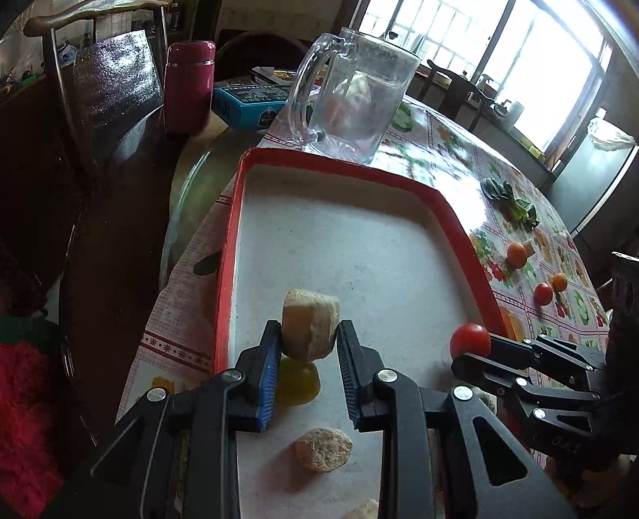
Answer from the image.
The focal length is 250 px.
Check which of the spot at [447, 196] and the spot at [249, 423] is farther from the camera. The spot at [447, 196]
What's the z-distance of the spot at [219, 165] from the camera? Around 21.9 cm
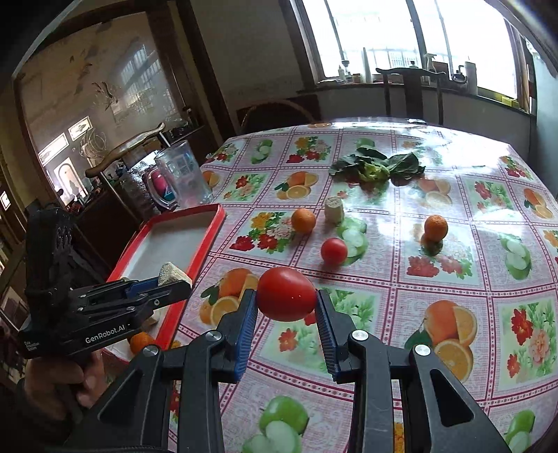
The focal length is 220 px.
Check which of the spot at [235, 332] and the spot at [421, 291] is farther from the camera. The spot at [421, 291]
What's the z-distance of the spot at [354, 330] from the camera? Around 7.6 cm
